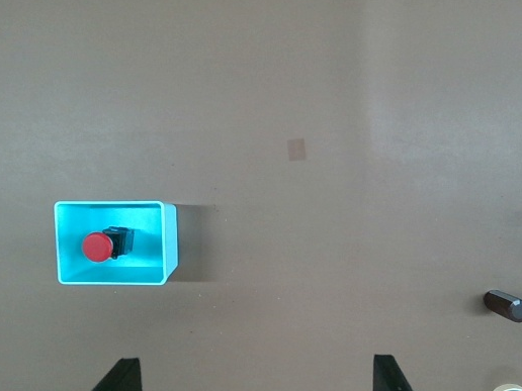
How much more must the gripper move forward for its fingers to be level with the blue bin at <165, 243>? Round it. Still 0.34 meters.
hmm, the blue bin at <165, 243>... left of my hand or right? Easy: left.
